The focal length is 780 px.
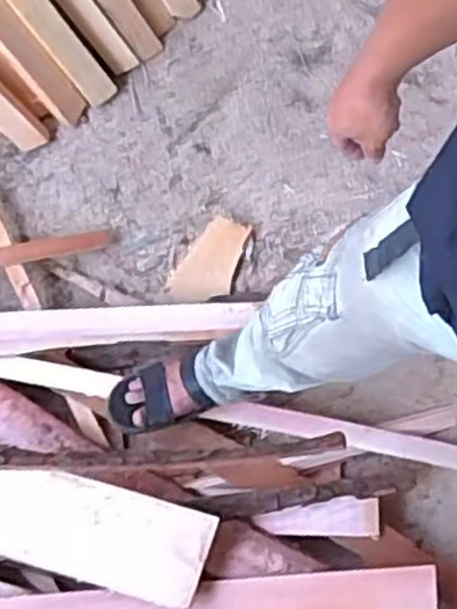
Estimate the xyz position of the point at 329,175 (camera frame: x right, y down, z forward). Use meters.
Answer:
(0.186, -0.240, 1.410)

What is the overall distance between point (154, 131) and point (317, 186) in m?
0.32

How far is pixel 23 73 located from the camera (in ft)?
4.48

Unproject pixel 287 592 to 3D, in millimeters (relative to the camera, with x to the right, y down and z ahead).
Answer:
(92, 403, 1193)

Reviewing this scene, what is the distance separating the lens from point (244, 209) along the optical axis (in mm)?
1420

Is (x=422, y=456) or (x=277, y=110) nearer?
(x=422, y=456)

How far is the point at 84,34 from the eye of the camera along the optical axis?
1.40 m

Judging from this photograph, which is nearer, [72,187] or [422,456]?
[422,456]

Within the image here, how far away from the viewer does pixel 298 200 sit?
1413mm

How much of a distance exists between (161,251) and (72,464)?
396 mm

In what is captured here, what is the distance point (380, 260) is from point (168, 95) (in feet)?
3.05

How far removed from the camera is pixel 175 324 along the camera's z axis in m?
1.32

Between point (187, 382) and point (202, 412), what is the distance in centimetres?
6.8

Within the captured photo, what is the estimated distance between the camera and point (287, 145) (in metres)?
1.43

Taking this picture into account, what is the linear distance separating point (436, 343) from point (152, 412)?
28.05 inches

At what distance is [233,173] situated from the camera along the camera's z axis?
4.701ft

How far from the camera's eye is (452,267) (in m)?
0.47

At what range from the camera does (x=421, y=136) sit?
142.2 cm

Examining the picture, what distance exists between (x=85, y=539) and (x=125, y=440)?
17.0 centimetres

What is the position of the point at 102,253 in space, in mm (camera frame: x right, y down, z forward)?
(-217, -96, 1419)
